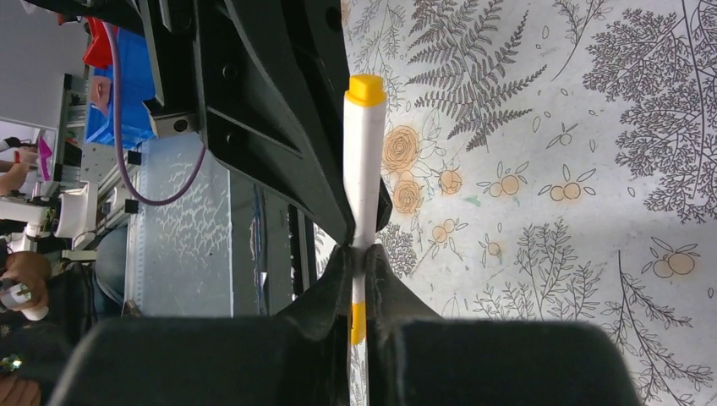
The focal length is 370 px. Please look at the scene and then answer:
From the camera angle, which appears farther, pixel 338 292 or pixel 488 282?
pixel 488 282

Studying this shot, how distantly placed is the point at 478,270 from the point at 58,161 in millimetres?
2320

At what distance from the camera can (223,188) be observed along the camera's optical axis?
1.641ft

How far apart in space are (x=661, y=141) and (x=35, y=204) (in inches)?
48.08

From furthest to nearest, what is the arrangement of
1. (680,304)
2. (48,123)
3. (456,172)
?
1. (48,123)
2. (456,172)
3. (680,304)

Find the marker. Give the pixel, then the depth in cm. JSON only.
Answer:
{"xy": [363, 152], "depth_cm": 12.1}

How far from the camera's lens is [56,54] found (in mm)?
1971

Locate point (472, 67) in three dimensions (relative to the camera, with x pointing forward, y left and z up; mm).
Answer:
(266, -80, 102)

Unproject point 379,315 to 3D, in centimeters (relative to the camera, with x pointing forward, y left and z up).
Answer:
(7.7, -0.4, -2.3)

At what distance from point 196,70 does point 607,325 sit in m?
0.234

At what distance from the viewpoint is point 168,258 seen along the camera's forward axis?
60.8 centimetres

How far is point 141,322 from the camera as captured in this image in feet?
0.112

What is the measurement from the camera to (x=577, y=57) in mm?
218

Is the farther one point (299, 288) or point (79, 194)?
point (79, 194)

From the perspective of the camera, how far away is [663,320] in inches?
7.03

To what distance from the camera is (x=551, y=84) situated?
0.226 m

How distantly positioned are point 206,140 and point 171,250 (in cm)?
52.3

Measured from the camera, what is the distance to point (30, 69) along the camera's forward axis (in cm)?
188.2
